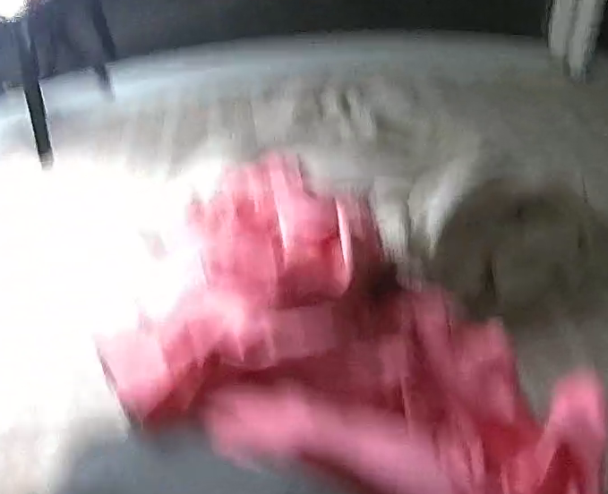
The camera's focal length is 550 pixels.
Tell me the distance from the viewpoint to the spot at pixel column 64, row 250.
Answer:
About 16 in.
Verify: the spot at pixel column 91, row 242 has smaller depth from the camera than the spot at pixel column 519, row 105.
Answer:
Yep.
How far do you reckon the spot at pixel column 368, row 456 is from the spot at pixel column 93, row 183?
Answer:
About 16 in.
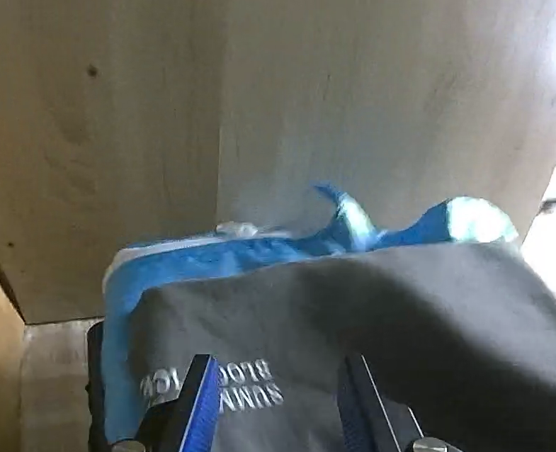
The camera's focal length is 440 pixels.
Tell me the distance from the viewpoint to the spot at pixel column 280, row 402.
Answer:
About 7 in.
Verify: the spot at pixel column 247, row 331 has smaller depth from the camera than the spot at pixel column 100, row 60.
Answer:
Yep.
How far do you reckon the spot at pixel column 247, row 331 is from the spot at pixel column 100, row 60?
Answer:
About 7 in.
